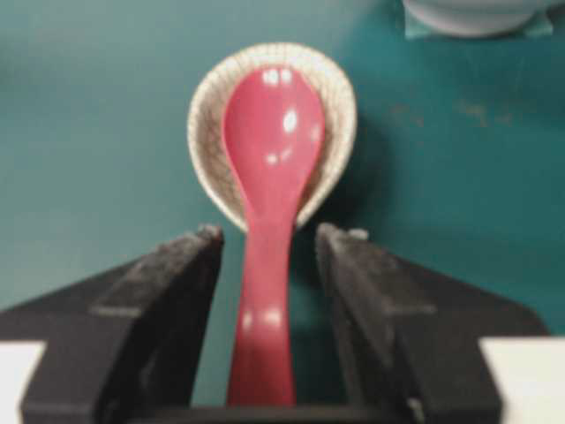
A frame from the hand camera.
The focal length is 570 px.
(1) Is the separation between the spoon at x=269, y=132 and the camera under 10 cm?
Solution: no
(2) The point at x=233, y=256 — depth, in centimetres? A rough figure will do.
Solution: 21 cm
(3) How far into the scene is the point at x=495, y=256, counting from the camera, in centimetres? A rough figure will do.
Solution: 20 cm
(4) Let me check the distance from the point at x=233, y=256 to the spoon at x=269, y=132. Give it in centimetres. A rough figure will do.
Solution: 5 cm
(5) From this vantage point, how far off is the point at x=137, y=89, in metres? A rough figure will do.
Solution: 0.27 m
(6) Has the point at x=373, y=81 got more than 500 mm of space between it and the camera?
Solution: no
